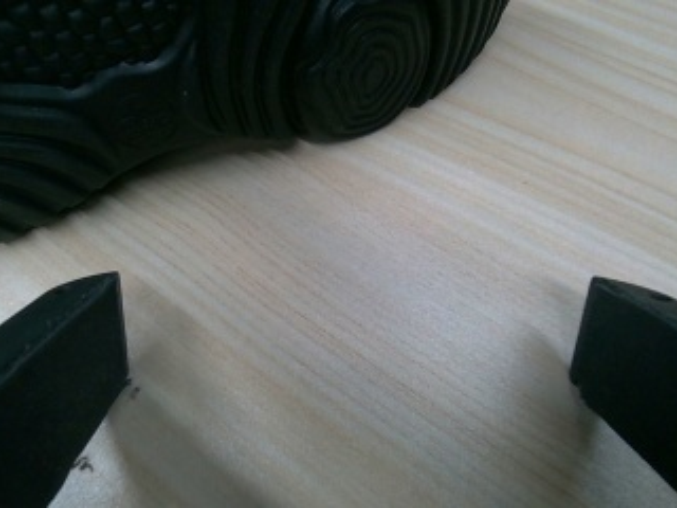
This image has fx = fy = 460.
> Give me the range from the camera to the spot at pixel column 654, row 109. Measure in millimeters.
136 mm
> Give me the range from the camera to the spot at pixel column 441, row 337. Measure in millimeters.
103 mm
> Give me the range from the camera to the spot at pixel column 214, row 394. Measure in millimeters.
94 mm
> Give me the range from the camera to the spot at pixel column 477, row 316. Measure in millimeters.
105 mm
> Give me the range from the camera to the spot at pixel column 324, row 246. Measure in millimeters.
111 mm
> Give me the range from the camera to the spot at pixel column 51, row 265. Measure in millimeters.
104 mm
